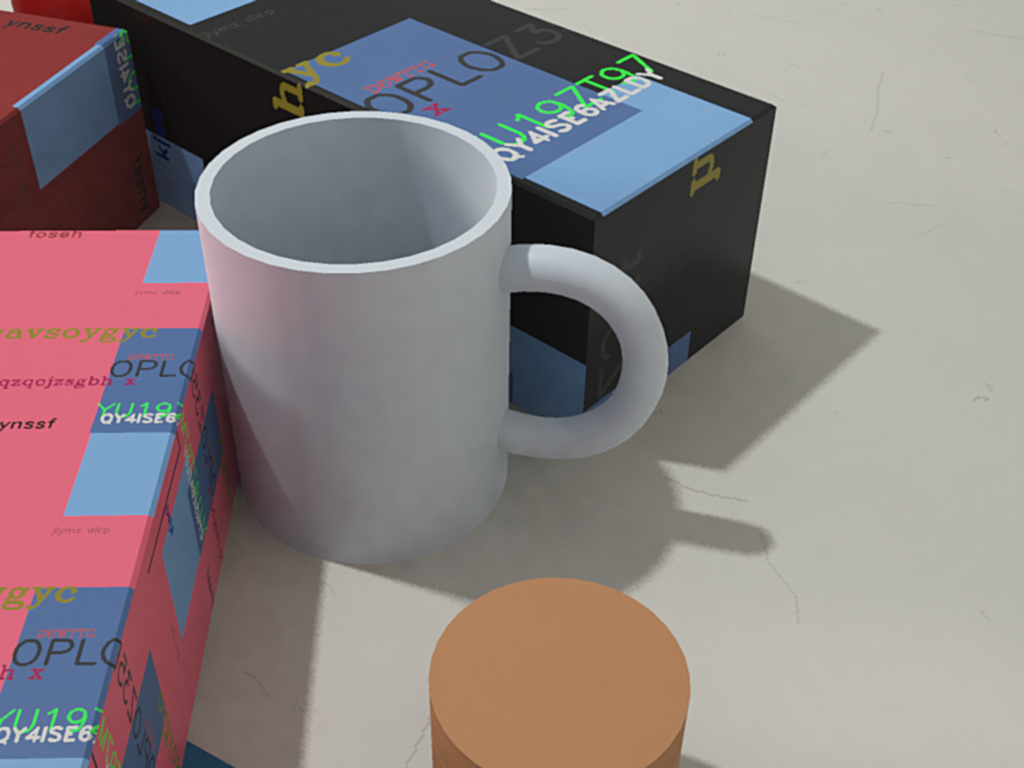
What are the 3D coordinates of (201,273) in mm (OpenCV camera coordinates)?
(-71, -25, 289)

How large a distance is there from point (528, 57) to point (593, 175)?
6.5 centimetres

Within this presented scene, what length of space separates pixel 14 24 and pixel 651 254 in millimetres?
207

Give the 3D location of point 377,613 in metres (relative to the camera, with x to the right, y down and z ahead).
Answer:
(-0.030, 0.051, 0.283)

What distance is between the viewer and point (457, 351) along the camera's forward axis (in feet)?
0.871

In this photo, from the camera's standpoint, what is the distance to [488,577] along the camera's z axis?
0.292 m

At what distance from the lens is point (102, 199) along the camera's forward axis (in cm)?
38.0

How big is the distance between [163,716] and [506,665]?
6.7cm

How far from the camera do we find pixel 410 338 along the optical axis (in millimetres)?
256

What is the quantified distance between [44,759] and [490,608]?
0.079 metres

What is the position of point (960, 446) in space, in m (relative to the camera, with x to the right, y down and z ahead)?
(0.116, 0.016, 0.329)

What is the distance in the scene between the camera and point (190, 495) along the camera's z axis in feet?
0.854

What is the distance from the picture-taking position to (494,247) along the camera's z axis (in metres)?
0.261

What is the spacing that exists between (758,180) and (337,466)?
14.1cm

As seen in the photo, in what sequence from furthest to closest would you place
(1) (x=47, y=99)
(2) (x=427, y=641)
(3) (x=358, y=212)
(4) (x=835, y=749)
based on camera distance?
(1) (x=47, y=99)
(3) (x=358, y=212)
(2) (x=427, y=641)
(4) (x=835, y=749)

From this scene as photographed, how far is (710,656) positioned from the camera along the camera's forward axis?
275mm

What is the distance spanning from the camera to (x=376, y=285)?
0.245 m

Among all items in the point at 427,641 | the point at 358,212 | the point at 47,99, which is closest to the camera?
the point at 427,641

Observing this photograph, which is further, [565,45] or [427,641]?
[565,45]

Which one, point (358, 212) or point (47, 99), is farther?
point (47, 99)

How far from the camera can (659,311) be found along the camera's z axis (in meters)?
0.328

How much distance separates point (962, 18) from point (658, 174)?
307mm

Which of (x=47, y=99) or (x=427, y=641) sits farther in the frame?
(x=47, y=99)
